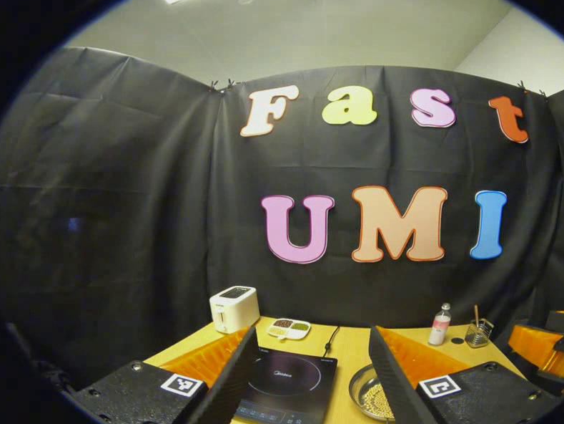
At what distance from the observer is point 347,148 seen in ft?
2.664

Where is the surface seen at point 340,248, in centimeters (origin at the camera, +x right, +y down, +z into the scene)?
(21.3, 14.9, 80.3)

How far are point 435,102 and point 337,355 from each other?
111.4 centimetres

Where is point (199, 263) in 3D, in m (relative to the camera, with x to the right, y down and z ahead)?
(-0.395, 0.263, 1.007)

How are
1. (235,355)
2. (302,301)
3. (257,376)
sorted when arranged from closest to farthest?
(235,355) < (257,376) < (302,301)

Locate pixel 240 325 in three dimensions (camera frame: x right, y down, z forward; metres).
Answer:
(-0.169, 0.467, 0.740)

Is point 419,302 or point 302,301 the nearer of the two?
point 419,302

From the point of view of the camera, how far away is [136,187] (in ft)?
2.588

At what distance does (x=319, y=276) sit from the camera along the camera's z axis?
2.728 feet

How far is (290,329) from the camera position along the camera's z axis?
769 mm

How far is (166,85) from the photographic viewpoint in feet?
2.870

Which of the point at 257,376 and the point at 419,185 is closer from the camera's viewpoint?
the point at 257,376

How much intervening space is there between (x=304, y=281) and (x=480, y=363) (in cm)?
74.6

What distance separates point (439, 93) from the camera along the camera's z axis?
2.101ft

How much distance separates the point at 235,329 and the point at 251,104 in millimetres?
1121

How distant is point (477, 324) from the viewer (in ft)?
1.531

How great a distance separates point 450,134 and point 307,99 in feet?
2.049

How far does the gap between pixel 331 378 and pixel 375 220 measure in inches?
23.24

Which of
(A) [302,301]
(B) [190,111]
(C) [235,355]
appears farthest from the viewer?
(B) [190,111]

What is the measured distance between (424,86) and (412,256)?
0.791 meters

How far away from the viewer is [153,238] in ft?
2.738

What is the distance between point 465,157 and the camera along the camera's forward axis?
616mm

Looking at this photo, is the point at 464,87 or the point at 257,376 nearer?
the point at 257,376
